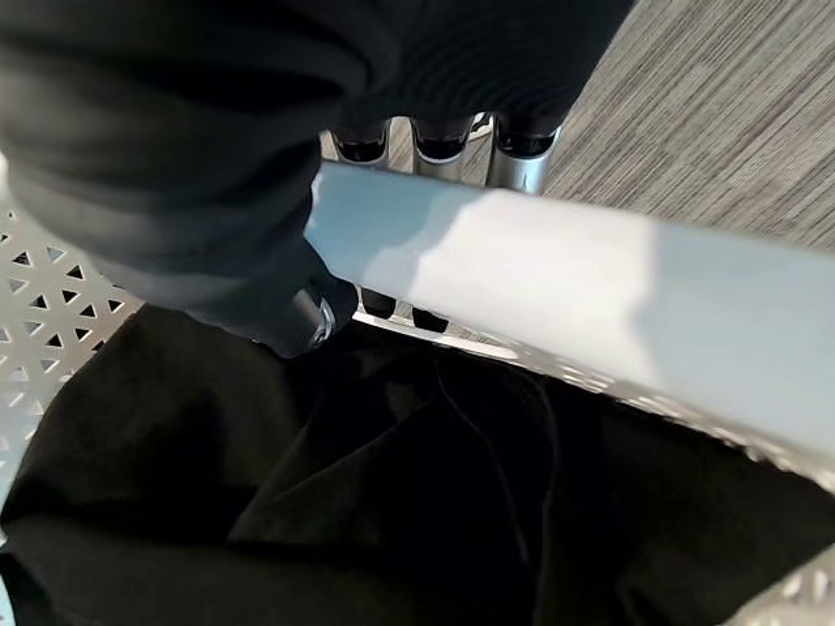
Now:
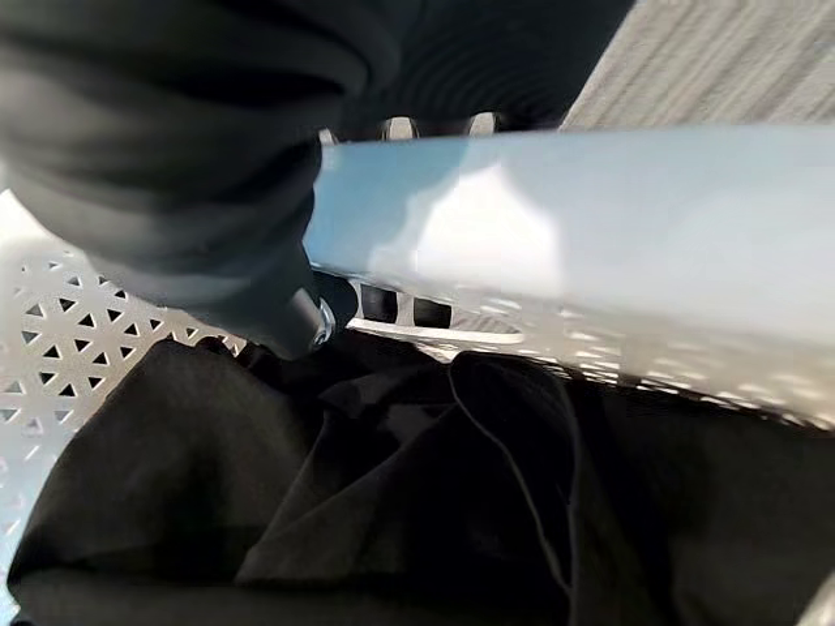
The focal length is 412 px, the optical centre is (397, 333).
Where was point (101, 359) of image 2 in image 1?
[88, 311]
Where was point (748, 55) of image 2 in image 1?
hidden
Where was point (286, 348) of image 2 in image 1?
on the gripper
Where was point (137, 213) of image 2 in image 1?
on the gripper
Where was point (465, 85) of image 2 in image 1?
on the gripper
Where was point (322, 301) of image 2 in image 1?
on the gripper
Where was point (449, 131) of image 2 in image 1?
on the gripper
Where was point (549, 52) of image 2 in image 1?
on the gripper
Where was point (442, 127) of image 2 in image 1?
on the gripper
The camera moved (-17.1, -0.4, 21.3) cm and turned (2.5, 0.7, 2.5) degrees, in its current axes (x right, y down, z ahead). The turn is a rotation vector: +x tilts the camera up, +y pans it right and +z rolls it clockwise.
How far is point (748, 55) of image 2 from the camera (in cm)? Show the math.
Same point in image 1: hidden, so can't triangulate
Depth by eye ≈ 47.7 cm
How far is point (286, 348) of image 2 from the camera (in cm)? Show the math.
Same point in image 1: it moves with the camera, so can't triangulate
Depth by eye ≈ 9.5 cm
